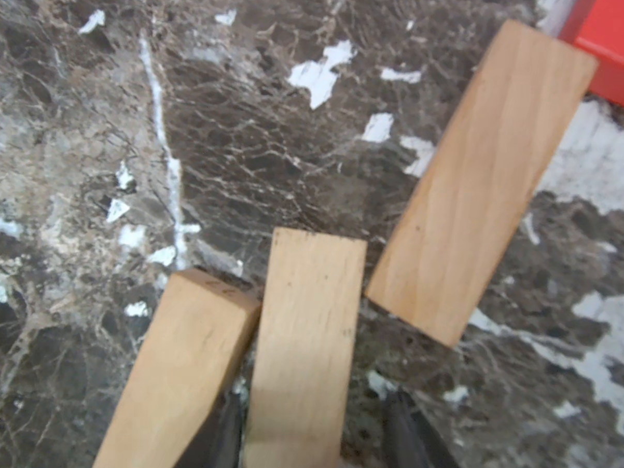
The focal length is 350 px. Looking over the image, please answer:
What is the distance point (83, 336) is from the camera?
0.11 m

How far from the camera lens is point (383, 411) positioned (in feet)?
0.33

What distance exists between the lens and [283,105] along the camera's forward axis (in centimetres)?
10.7

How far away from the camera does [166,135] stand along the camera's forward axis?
0.11 metres

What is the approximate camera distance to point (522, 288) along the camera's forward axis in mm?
98

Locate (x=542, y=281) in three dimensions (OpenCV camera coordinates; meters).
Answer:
(0.064, 0.012, 0.097)

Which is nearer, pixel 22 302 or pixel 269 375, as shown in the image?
pixel 269 375

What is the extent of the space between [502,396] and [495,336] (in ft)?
0.05

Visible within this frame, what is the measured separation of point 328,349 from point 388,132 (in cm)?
6.0

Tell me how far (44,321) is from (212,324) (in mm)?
65

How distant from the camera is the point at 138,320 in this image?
0.11 metres

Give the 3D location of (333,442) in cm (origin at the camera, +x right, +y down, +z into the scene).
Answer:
(0.5, 4.7, 8.8)

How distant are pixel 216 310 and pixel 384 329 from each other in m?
0.05

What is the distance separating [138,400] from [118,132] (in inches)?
3.03

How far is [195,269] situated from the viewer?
10.5 centimetres

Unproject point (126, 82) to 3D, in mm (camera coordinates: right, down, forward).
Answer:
(-62, -47, 113)

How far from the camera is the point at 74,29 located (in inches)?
4.58

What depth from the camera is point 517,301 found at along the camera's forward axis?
0.321 ft

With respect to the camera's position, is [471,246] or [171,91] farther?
[171,91]

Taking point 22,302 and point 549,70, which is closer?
point 549,70
